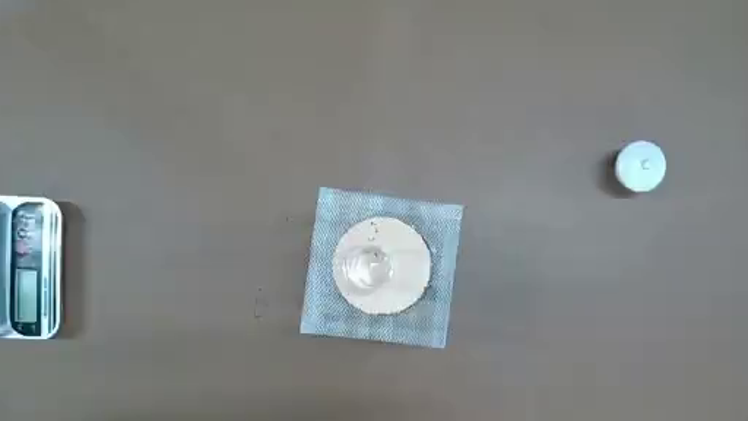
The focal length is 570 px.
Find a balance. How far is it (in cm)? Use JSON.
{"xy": [12, 233], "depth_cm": 57.6}
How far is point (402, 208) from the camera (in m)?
0.486
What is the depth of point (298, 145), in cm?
60.2
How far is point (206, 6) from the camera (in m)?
0.595
